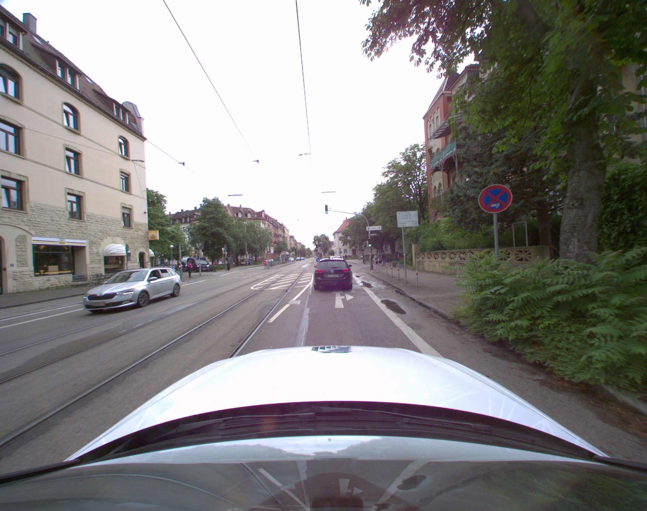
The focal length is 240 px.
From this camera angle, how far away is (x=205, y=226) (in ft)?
136

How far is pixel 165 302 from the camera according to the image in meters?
9.44

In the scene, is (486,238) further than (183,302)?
Yes

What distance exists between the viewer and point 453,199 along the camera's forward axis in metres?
10.1

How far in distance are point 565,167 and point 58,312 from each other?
16213 millimetres

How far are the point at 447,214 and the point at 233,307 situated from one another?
33.0 ft

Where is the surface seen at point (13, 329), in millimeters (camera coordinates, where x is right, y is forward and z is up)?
(-8896, 6844, -2097)

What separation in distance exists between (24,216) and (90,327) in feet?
55.2

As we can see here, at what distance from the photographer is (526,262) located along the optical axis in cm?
413

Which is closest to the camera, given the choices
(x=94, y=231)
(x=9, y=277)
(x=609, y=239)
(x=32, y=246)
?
(x=609, y=239)

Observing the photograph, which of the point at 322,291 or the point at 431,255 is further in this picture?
the point at 431,255

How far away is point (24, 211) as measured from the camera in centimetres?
1561

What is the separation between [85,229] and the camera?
19474mm

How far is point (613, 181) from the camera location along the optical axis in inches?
222

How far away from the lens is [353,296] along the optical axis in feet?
31.6

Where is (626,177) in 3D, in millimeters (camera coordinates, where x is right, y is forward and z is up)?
(6627, 5376, 1690)

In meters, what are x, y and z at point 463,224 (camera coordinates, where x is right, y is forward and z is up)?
(6.39, 11.43, 1.38)

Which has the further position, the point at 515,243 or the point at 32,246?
the point at 32,246

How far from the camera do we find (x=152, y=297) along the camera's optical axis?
9573 mm

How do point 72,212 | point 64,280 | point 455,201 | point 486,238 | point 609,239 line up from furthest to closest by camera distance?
point 72,212 > point 64,280 > point 486,238 > point 455,201 > point 609,239

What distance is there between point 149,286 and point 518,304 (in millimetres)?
11387

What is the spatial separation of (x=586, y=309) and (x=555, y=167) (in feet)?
7.75

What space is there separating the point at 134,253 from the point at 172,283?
18447 mm
